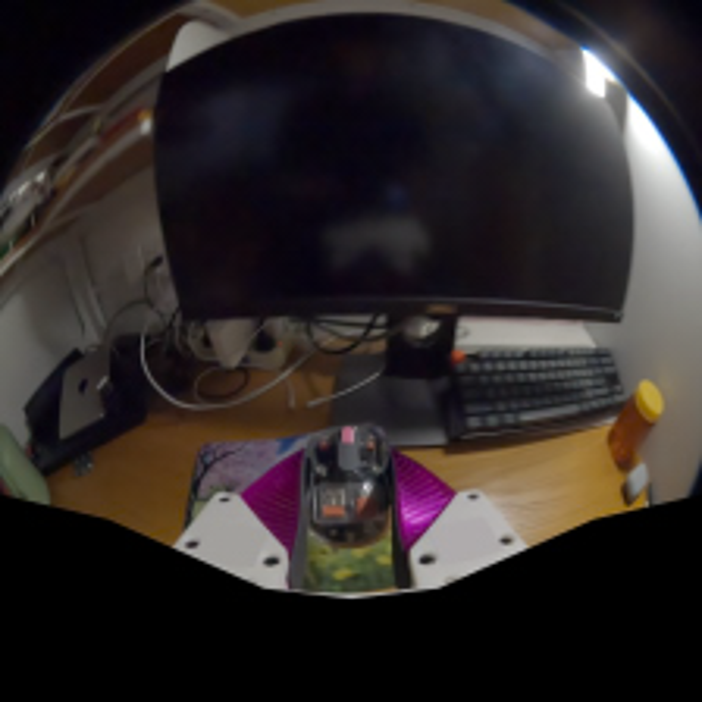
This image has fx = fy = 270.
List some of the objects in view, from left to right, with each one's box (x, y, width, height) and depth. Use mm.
1. small white object: [207, 320, 50, 50]; 419 mm
2. black keyboard: [448, 348, 179, 91]; 319 mm
3. small white object: [454, 317, 141, 34]; 433 mm

